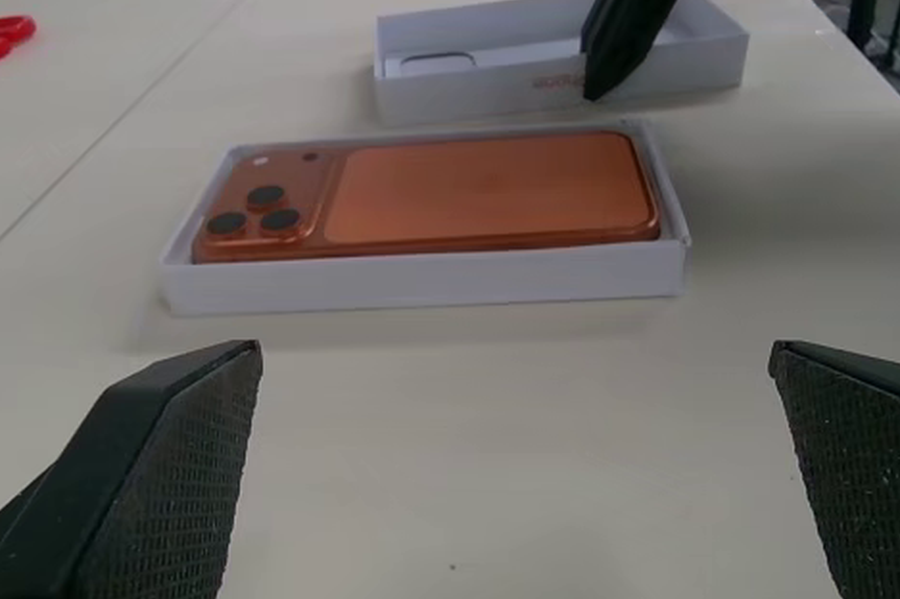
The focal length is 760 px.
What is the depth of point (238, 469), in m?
0.095
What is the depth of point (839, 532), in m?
0.087
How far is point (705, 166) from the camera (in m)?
0.306
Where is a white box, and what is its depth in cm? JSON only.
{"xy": [538, 64], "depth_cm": 35.2}
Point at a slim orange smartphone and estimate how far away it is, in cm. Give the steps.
Position in the image: (551, 189)
Endpoints: (209, 207), (652, 185)
Size in pixels = √((652 − 209)² + (207 − 185)²) = 444 px
Real size ≈ 15.7 cm
Depth = focal length × real size / size in pixels = 760 × 15.7 / 444 = 26.9 cm
